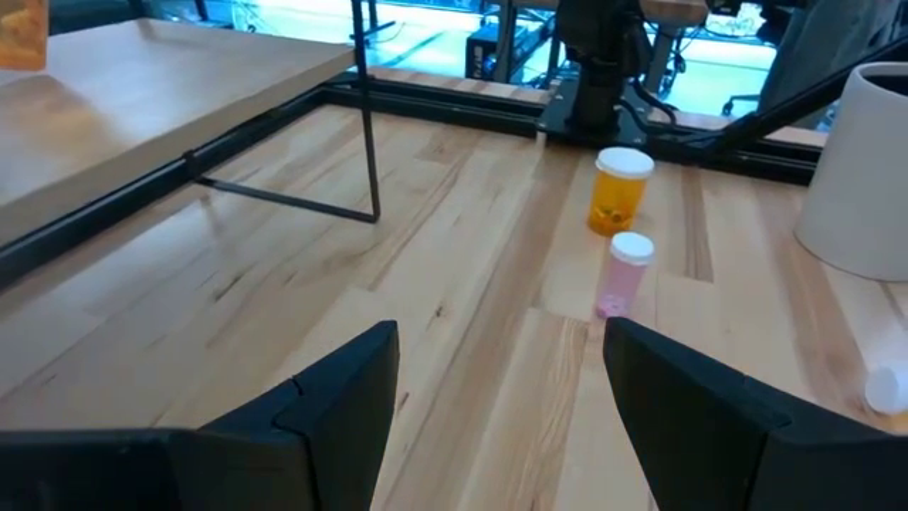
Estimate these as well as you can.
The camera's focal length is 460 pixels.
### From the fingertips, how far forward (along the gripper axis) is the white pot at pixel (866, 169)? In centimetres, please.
24.8

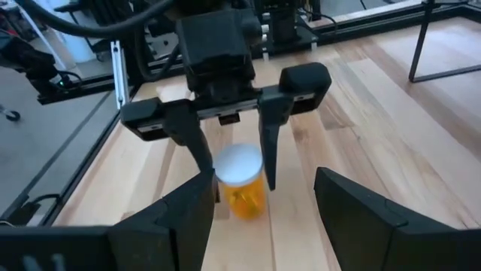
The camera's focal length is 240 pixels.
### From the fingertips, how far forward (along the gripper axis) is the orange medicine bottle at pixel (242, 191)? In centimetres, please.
8.6

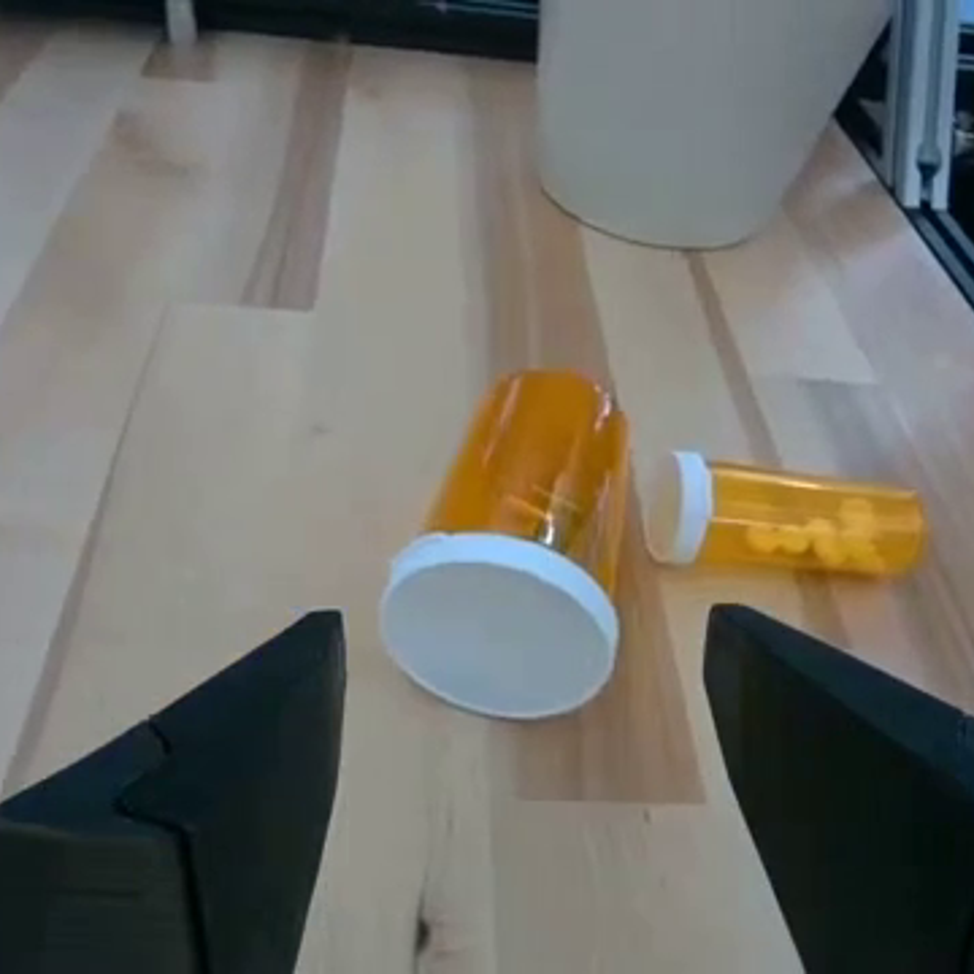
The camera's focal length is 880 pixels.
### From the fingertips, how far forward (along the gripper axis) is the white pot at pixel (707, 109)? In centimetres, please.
20.7

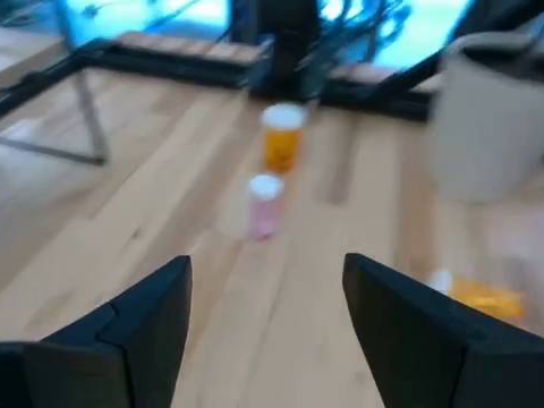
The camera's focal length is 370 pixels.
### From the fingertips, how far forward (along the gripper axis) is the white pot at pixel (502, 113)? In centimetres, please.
23.8

